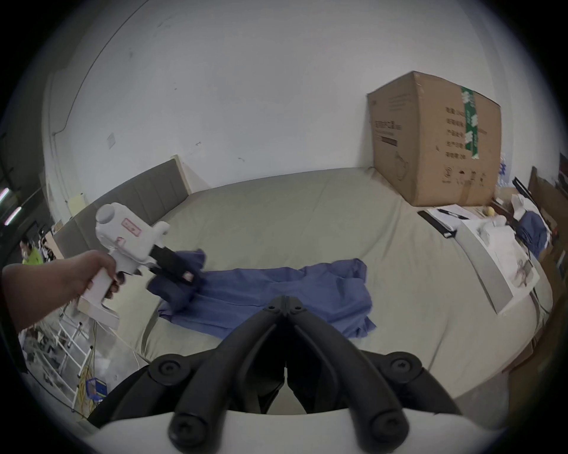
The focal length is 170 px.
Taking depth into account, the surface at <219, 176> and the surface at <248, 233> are 91.4 cm apart.
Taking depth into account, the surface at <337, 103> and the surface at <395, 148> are 51.2 cm apart.
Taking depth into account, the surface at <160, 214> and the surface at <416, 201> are 150.6 cm apart.
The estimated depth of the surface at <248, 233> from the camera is 56.6 cm.
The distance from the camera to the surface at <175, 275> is 27.9 cm.
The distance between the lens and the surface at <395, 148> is 60.0 cm.
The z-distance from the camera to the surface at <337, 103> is 83.9 cm.
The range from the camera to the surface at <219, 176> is 126.5 cm.
